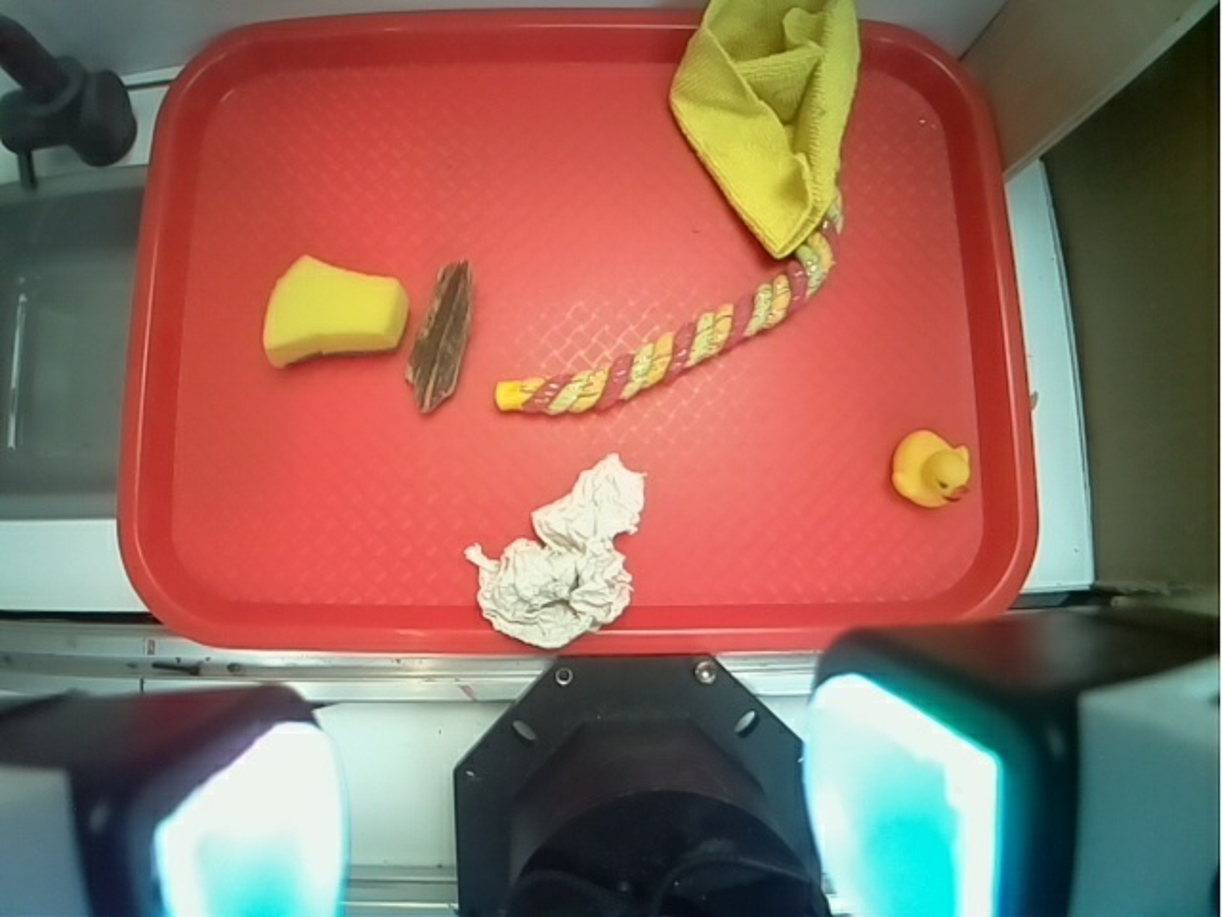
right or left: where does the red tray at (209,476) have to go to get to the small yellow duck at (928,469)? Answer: Right
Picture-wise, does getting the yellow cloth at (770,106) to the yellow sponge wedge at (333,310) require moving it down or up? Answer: Down
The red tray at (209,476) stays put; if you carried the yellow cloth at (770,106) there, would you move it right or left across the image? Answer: Left
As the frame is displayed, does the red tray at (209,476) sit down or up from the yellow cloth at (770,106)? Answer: Down
